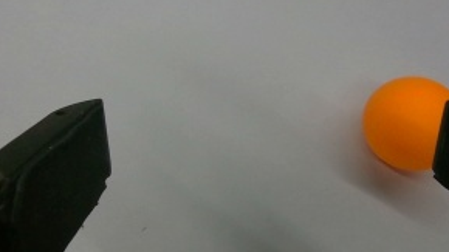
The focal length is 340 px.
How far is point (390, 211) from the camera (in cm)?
14.7
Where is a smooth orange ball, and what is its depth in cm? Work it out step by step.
Pixel: (403, 110)
Opposite edges: (388, 163), (420, 77)
Span in pixels = sqrt((420 - 388)**2 + (163 - 77)**2) = 92 px
True span ~ 3.9 cm
Distance from the camera = focal length * true span / span in pixels = 340 * 3.9 / 92 = 14.4 cm
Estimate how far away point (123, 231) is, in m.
0.141
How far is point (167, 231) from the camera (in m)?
0.142
